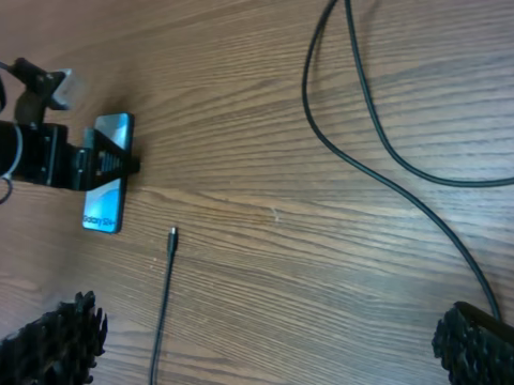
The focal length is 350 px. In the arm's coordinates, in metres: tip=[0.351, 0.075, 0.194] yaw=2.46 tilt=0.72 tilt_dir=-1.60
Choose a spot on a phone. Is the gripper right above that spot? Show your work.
Phone: pixel (104, 199)
Where the gripper would land: (401, 262)
Error right in the picture ~ -0.366 m
Error up in the picture ~ 0.064 m
Picture right, in the arm's axes = (cos(yaw), sin(yaw)) = (cos(2.46), sin(2.46)) = (-0.777, 0.630)
Picture up, in the arm's axes = (-sin(yaw), cos(yaw)) = (-0.630, -0.777)
Move = error right * picture right + error up * picture up = -0.366 * (-0.777, 0.630) + 0.064 * (-0.630, -0.777) = (0.244, -0.280) m
Goal = tip + move = (0.351, 0.075) + (0.244, -0.280) = (0.595, -0.205) m
Length of the move = sqrt(0.244**2 + (-0.280)**2) = 0.371 m
Lined up (within 0.02 m)? 0.371 >= 0.02, so no
